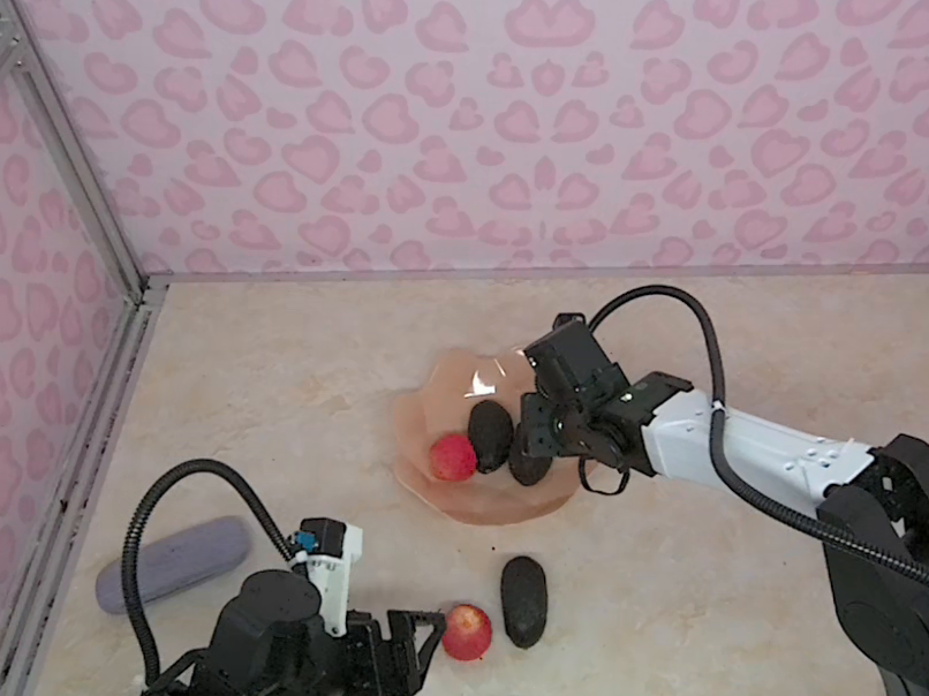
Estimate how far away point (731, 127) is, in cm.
108.9
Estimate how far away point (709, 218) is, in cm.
120.6
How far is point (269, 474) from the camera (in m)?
1.035
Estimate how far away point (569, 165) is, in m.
1.135
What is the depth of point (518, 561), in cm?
91.9
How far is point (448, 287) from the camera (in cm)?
123.1
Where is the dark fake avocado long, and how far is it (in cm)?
(491, 429), 102.5 cm
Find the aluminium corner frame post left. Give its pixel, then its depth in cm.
(97, 186), 113.2 cm
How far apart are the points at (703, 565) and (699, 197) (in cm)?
50.0
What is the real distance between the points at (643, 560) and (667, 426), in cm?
33.3
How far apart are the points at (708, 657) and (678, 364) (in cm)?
38.7
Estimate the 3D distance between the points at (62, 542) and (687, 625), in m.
0.712
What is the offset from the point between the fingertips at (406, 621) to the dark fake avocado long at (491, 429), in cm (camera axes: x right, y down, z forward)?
7.5, -15.2, 24.4
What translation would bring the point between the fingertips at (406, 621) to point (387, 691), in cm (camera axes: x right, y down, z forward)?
-0.3, 2.2, -10.4
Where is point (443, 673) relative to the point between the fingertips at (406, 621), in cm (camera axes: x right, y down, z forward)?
2.7, 8.3, 9.6
